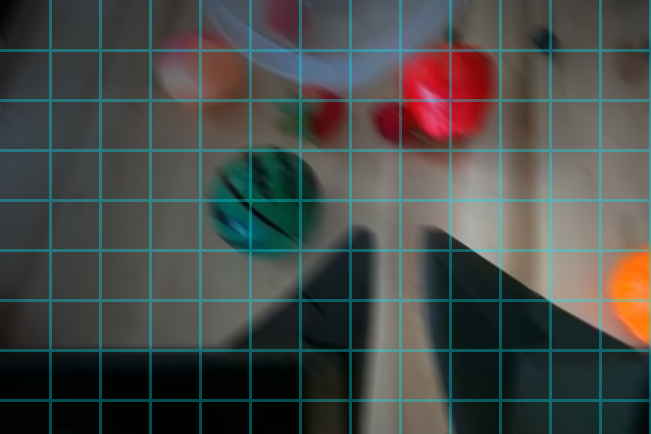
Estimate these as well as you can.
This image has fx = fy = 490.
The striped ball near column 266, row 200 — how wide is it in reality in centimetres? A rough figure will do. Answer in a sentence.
From the image, the width of the striped ball near column 266, row 200 is estimated at 6 centimetres.
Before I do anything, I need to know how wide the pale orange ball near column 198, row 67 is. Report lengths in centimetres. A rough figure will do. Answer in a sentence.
The physical width of the pale orange ball near column 198, row 67 comes out to 5 centimetres.
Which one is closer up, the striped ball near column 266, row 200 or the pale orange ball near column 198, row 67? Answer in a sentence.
Depth-wise, of the striped ball near column 266, row 200 and the pale orange ball near column 198, row 67, the nearer is the striped ball.
